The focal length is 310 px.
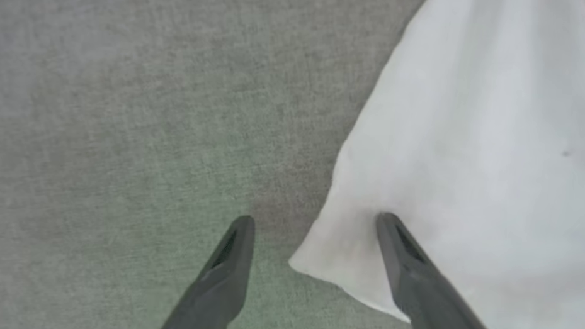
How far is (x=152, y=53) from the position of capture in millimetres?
121

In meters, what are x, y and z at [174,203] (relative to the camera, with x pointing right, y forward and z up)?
(-0.046, 0.125, -0.015)

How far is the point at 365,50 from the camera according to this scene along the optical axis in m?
0.109

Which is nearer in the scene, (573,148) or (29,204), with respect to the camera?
(573,148)

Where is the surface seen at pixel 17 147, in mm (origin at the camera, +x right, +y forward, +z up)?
(-115, 135, 7)

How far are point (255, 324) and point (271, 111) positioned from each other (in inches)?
3.40

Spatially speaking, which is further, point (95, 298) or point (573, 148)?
point (95, 298)

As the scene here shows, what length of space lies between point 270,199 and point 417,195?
0.055m

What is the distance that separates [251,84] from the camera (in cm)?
11.6

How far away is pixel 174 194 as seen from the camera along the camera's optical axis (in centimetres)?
12.4

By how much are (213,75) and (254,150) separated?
3.1 cm

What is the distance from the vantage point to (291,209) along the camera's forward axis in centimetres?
11.8

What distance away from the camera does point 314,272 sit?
11.9cm

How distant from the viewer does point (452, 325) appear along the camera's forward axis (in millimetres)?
59

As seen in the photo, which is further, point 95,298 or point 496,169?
point 95,298

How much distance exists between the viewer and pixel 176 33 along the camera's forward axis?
0.119 m

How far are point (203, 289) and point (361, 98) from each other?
0.260 feet

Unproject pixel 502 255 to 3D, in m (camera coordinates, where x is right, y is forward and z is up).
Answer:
(0.077, 0.105, -0.034)

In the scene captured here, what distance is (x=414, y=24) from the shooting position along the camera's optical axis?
0.105 m

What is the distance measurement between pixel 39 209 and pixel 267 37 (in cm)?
12.1

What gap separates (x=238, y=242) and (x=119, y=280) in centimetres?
7.5
